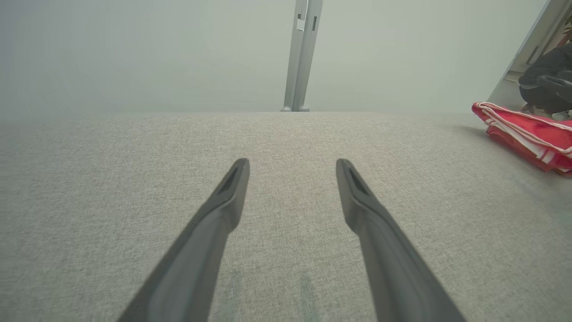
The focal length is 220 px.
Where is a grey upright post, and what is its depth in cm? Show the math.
Pixel: (302, 54)
Endpoints: (289, 54), (313, 57)
Size in the image = sqrt((313 - 289)**2 + (57 - 54)**2) = 24 px
Actual size ~ 7.3 cm
Depth = focal length * actual size / size in the image = 220 * 7.3 / 24 = 66.9 cm
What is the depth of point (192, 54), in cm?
54.5
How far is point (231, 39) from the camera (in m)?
0.551
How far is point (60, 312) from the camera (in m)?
0.115
